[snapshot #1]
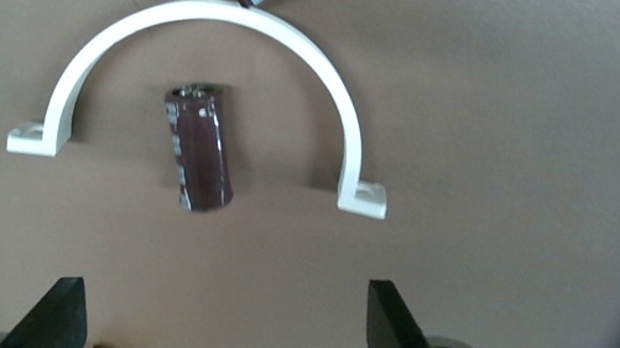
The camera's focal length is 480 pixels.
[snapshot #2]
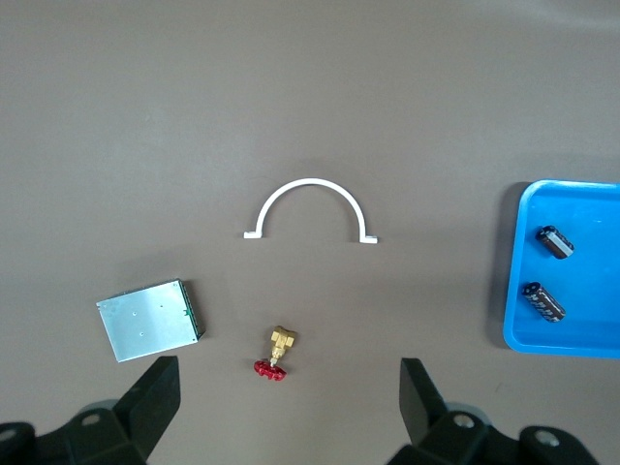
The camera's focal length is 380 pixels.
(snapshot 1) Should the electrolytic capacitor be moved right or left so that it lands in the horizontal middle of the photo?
right
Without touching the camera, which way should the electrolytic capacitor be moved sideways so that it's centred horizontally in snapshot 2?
left
